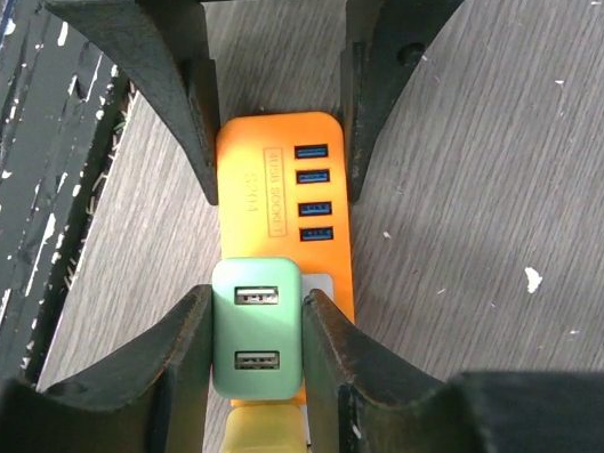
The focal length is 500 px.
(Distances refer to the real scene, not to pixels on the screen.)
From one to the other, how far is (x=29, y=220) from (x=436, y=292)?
188 millimetres

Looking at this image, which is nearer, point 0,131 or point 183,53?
point 183,53

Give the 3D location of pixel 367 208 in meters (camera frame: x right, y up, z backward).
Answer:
(0.028, 0.008, -0.216)

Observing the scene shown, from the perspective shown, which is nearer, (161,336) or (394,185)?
(161,336)

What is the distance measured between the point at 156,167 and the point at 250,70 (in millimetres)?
60

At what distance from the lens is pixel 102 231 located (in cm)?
22.2

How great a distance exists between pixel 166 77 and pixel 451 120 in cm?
12.5

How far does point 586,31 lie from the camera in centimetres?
21.3

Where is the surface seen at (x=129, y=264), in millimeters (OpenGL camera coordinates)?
(-79, -17, -221)

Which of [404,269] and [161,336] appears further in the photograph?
[404,269]

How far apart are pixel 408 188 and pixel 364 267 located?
3.8 cm

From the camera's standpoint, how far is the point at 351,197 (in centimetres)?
20.6

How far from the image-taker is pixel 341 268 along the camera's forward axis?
0.186 m

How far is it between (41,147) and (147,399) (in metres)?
0.195

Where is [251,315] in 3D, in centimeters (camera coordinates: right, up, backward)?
(-1.4, -2.5, -13.6)

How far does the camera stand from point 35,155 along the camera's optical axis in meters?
0.223

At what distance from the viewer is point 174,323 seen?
0.354 feet

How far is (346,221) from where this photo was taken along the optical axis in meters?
0.186

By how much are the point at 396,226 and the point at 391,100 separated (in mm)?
69

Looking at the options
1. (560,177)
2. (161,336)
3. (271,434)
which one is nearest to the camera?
(161,336)

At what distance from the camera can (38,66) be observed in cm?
22.3

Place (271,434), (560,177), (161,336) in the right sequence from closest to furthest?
(161,336) → (271,434) → (560,177)

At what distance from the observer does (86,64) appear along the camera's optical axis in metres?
0.223
